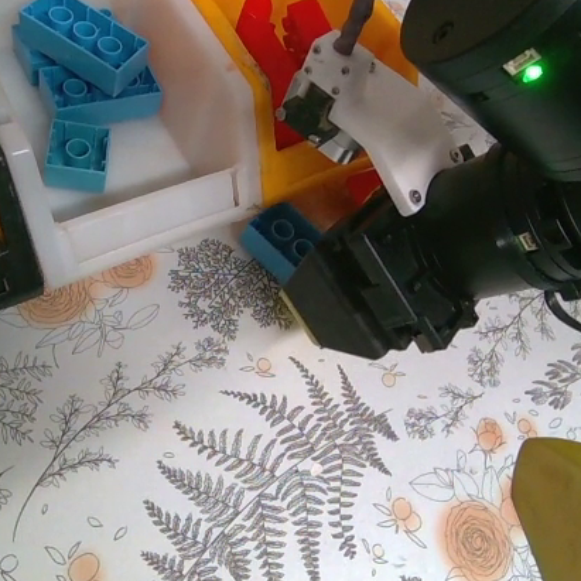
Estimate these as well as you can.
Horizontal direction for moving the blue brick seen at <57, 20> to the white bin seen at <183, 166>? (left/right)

Right

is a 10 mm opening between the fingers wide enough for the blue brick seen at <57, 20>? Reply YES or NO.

NO

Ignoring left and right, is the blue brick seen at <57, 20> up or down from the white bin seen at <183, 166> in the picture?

Up

